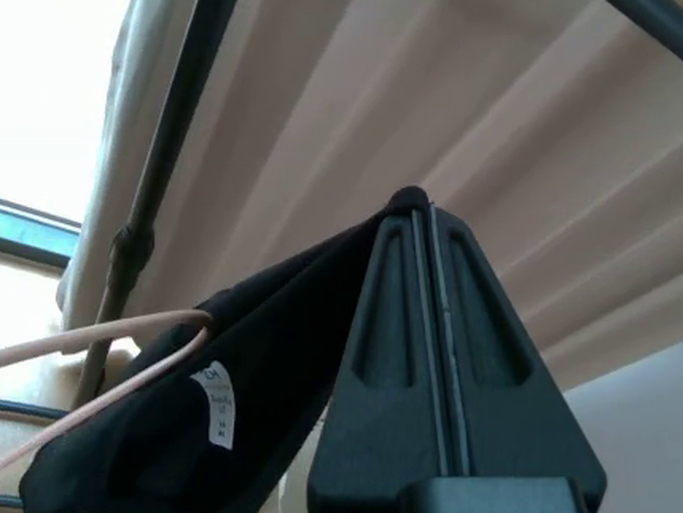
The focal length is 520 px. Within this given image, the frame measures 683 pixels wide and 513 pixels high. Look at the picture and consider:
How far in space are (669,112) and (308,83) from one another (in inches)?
15.49

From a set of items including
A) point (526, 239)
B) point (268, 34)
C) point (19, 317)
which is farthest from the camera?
point (19, 317)

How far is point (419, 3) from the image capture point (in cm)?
47.8

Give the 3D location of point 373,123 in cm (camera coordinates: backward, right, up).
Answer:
(-60.6, 3.9, 15.8)

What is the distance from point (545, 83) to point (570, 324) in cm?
53.6

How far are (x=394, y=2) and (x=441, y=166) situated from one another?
22.3cm

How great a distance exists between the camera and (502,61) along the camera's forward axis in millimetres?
513

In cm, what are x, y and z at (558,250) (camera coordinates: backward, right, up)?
(-74.4, 32.5, 0.9)

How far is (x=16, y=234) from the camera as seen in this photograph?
1122 mm

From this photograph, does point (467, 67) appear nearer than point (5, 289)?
Yes

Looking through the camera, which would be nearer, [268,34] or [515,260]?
[268,34]

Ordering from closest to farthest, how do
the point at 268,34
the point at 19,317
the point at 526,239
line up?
1. the point at 268,34
2. the point at 526,239
3. the point at 19,317

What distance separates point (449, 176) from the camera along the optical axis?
656 millimetres

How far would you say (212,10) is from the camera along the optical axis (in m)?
0.28

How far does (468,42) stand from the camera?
50.3 centimetres

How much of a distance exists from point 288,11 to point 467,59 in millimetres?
186

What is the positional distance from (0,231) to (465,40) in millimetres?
1038

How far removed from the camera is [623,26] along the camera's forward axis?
45.5cm

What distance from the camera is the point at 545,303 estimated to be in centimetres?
86.1

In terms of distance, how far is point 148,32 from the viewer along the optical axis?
1.638 ft

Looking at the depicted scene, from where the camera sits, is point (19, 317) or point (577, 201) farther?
point (19, 317)

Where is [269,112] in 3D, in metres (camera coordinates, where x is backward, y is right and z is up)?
(-0.604, -0.082, 0.168)

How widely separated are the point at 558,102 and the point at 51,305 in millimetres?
1044
